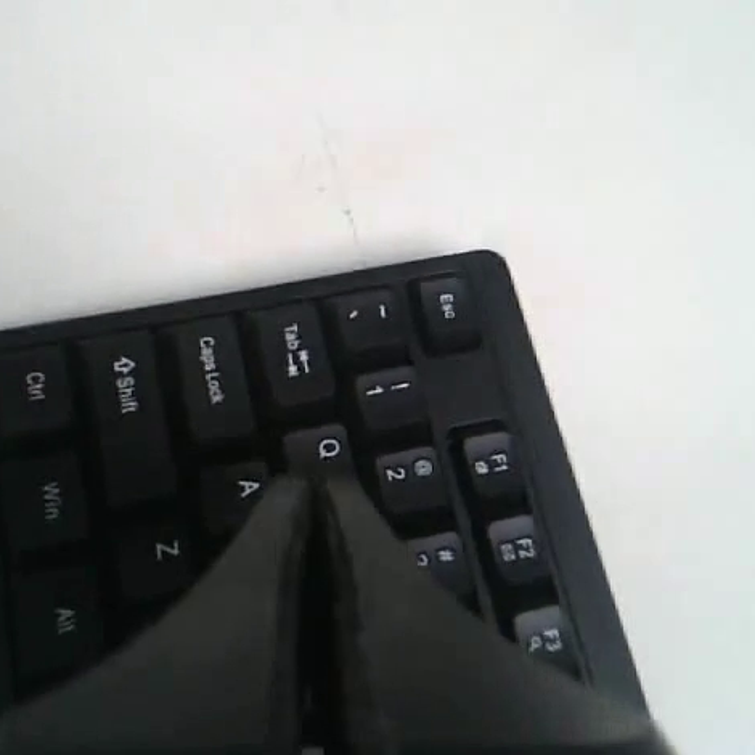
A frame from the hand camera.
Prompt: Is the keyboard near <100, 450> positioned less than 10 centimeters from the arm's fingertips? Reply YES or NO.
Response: YES

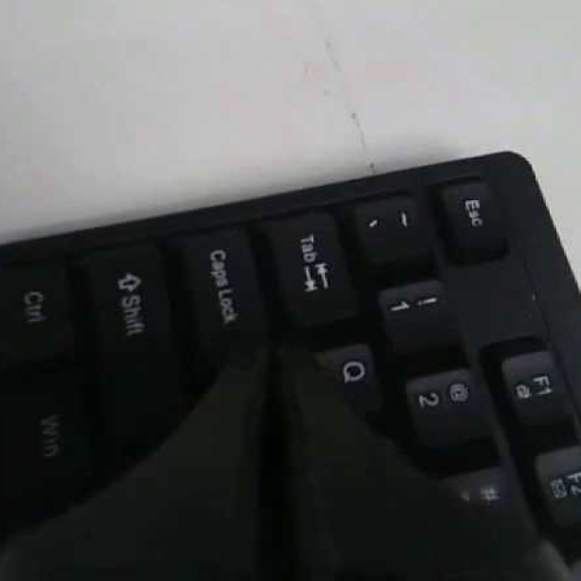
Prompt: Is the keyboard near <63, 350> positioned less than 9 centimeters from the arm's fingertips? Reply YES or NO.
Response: YES

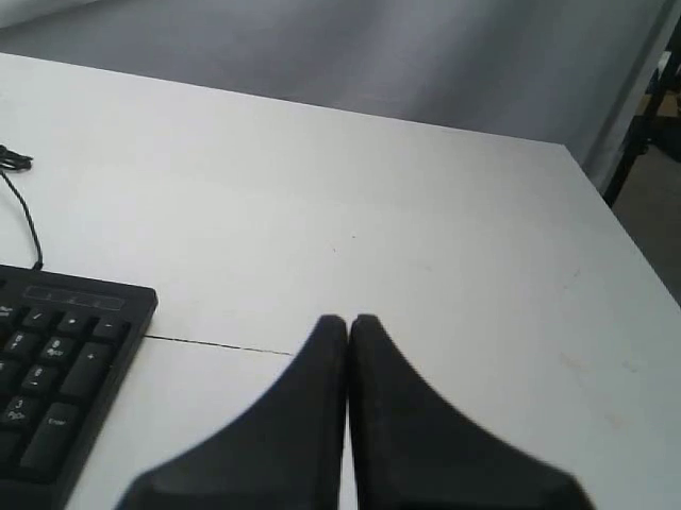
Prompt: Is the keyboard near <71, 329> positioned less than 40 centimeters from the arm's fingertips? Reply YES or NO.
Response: YES

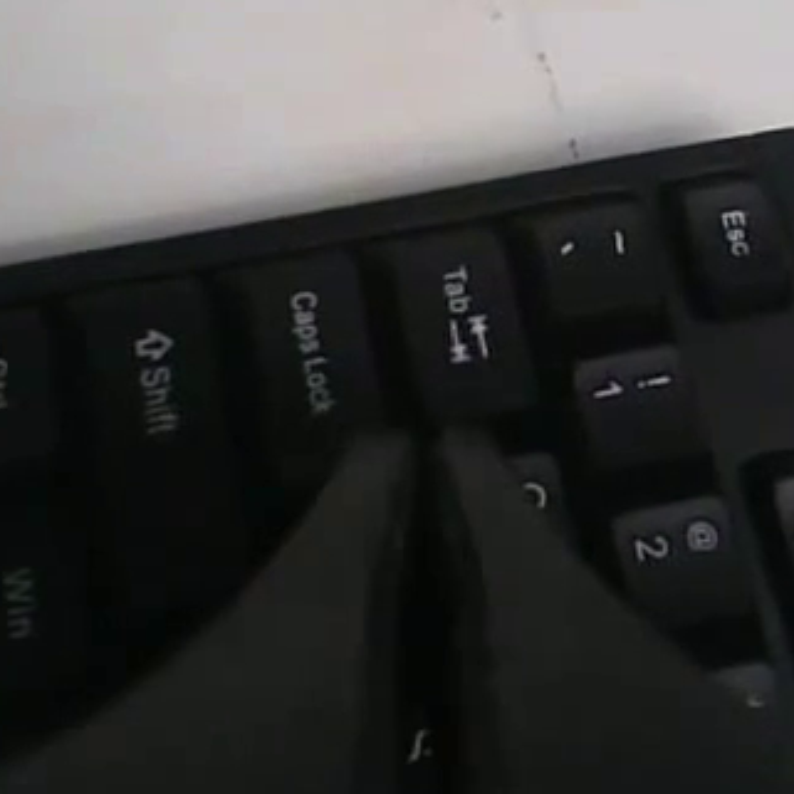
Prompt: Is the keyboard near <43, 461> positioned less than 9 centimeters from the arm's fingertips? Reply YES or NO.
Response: YES

